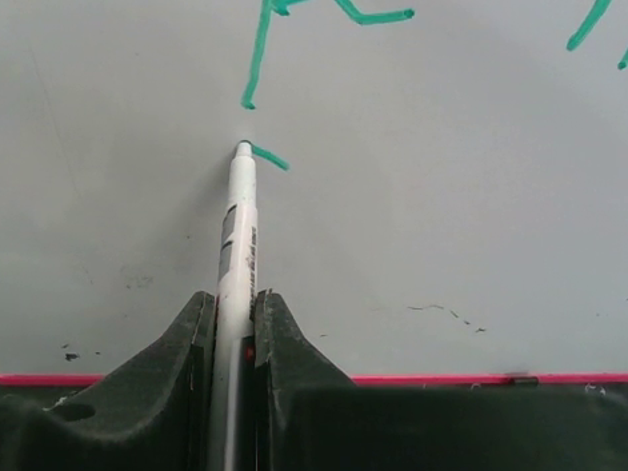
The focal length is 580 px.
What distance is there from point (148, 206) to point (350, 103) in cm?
7.6

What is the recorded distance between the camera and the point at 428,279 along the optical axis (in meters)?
0.240

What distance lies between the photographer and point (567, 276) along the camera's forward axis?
250mm

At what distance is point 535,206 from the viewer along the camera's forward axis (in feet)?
0.724

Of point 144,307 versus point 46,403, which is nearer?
point 144,307

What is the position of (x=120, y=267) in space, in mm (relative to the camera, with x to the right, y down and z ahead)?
(-73, 12, 211)

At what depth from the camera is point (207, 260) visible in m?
0.215

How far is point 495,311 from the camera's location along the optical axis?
25.9cm

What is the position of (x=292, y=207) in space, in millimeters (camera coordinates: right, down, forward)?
(-8, -10, 204)

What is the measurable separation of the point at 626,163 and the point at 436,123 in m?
0.075

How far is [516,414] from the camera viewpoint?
34 mm

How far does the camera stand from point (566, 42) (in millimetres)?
177

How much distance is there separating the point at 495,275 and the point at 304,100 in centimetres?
11.7

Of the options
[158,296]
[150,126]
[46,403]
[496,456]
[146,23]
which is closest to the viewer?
[496,456]

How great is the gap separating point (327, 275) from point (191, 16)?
0.113 meters

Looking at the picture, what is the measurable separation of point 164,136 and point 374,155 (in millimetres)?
69

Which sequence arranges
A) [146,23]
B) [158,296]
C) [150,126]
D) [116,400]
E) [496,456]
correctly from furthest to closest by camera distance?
[158,296], [150,126], [146,23], [116,400], [496,456]

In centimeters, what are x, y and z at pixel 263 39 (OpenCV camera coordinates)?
(-1.5, -5.5, 16.2)

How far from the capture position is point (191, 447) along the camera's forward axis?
0.298 feet

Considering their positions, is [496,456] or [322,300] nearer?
[496,456]

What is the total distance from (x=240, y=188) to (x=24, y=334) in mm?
127

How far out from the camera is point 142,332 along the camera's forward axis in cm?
23.7

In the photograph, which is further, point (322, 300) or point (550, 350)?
point (550, 350)
